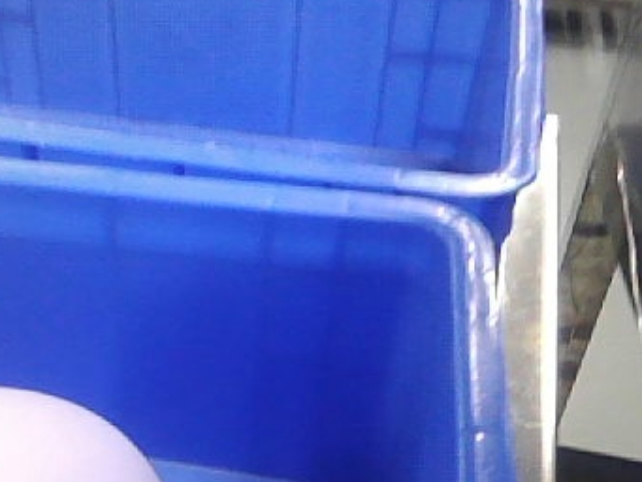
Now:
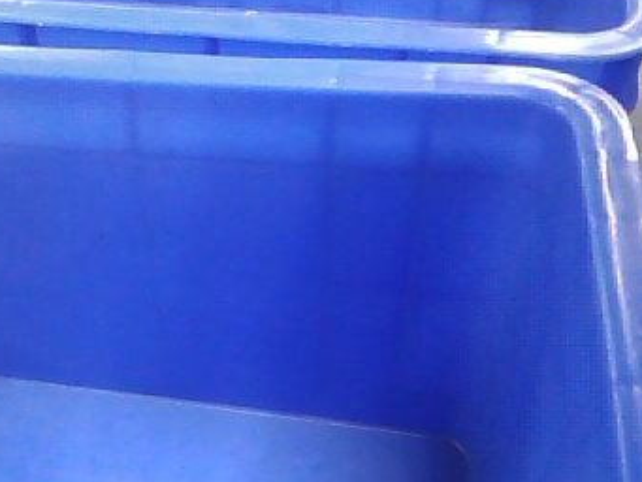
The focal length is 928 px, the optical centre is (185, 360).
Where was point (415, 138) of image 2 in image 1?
[333, 248]
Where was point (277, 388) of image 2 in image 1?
[222, 450]
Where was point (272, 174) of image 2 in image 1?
[221, 271]
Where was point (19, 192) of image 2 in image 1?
[14, 276]
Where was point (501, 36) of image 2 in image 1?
[403, 174]
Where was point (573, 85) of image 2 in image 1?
[453, 215]
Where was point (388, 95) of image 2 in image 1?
[313, 215]
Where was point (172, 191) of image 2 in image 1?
[140, 280]
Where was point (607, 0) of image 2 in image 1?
[492, 149]
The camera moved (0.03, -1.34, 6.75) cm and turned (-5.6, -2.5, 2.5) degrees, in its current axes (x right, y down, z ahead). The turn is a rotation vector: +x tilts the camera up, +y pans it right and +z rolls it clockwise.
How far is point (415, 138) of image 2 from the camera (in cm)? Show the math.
In image 1: (333, 248)
Lens distortion: small
Corrected for the turn = (333, 248) rotated by (5.6, 2.5, -2.5) degrees = (371, 146)
Shift in x = 371 − 415 = -44 px
Pixels from centre = 371 − 185 = 186 px
Depth = (focal length × move right − pixels from centre × move ahead) / shift = (928 × 0.03 − 186 × 6.75) / (-44) = (27.84 − 1255.5) / (-44) = -1227.66 / (-44) = 27.9 cm
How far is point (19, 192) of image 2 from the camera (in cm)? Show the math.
In image 1: (14, 276)
Lens distortion: small
Corrected for the turn = (14, 276) rotated by (5.6, 2.5, -2.5) degrees = (48, 191)
Shift in x = 48 − 19 = 29 px
Pixels from centre = 48 − 185 = -137 px
Depth = (focal length × move right − pixels from centre × move ahead) / shift = (928 × 0.03 − (-137) × 6.75) / 29 = (27.84 − (-924.75)) / 29 = 952.59 / 29 = 32.8 cm
